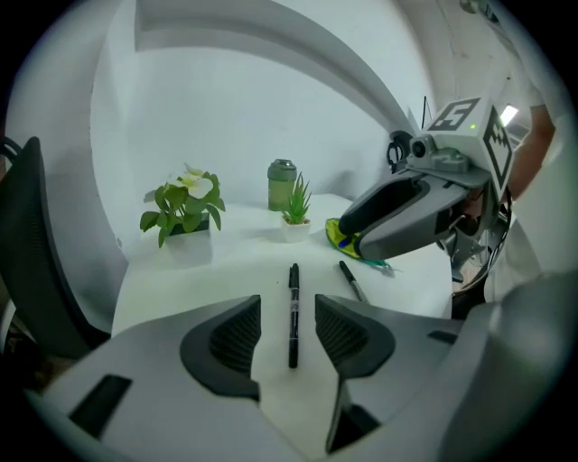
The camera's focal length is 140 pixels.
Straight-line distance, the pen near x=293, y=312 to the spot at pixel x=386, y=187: 17.1 centimeters.
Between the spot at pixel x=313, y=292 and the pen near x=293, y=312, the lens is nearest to the pen near x=293, y=312.
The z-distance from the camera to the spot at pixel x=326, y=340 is 7.6 centimeters.
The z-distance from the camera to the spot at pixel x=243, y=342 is 6.7 centimeters.
